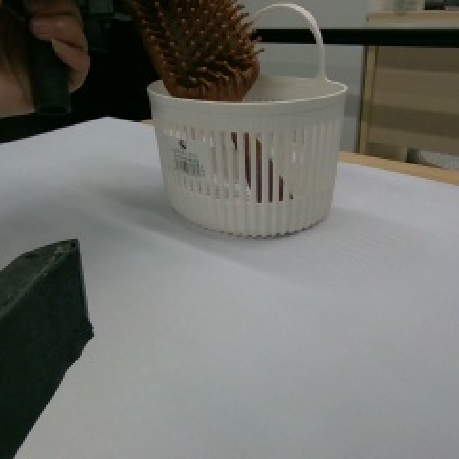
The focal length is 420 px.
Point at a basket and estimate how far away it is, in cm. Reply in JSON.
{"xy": [245, 159], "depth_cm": 28.3}
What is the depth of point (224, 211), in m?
0.30
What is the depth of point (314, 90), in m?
0.33
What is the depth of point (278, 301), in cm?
24.8
